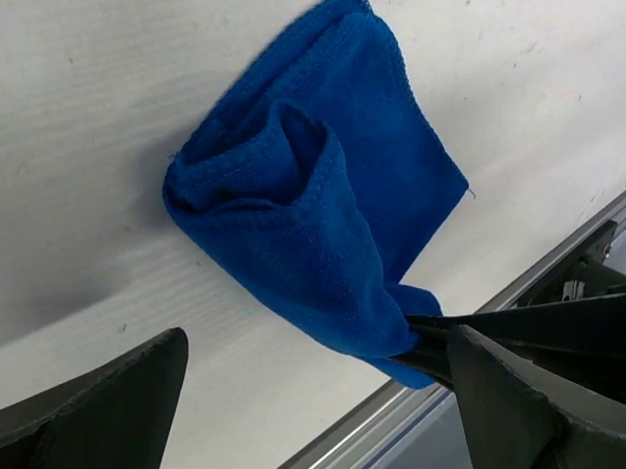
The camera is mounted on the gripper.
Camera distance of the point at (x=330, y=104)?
From the viewpoint of this photo, the point at (x=330, y=104) is 0.182 m away.
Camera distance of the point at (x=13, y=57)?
From the viewpoint of this photo, the point at (x=13, y=57) is 0.121 m away.
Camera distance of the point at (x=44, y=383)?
From the viewpoint of this photo, the point at (x=44, y=383) is 0.164 m away.
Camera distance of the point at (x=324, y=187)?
From the viewpoint of this photo, the point at (x=324, y=187) is 0.144 m away.
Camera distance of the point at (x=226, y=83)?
From the viewpoint of this photo, the point at (x=226, y=83) is 0.159 m away.
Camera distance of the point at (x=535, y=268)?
From the viewpoint of this photo, the point at (x=535, y=268) is 0.439 m away.
